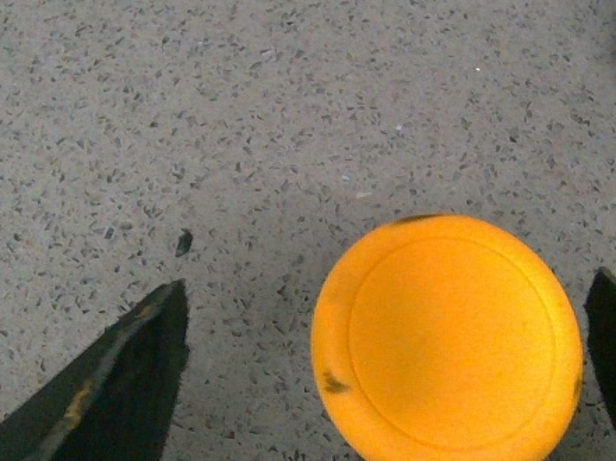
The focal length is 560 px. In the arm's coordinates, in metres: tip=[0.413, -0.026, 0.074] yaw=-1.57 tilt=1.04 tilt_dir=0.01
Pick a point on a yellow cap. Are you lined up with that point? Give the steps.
Yellow cap: at (444, 355)
Spot straight below the gripper: (375, 294)
Error right in the picture ≈ 0.007 m
Error up in the picture ≈ -0.015 m
Picture right, in the arm's axes = (cos(yaw), sin(yaw)) = (cos(-1.57), sin(-1.57)) = (0.001, -1.000)
Picture up, in the arm's axes = (-sin(yaw), cos(yaw)) = (1.000, 0.001)
Move = error right × picture right + error up × picture up = 0.007 × (0.001, -1.000) + (-0.015) × (1.000, 0.001) = (-0.015, -0.007) m
Target = tip + move = (0.413, -0.026) + (-0.015, -0.007) = (0.398, -0.033) m
Length of the move = √((-0.015)² + (-0.007)²) = 0.017 m
Lined up (within 0.02 m)? 0.017 < 0.02, so yes
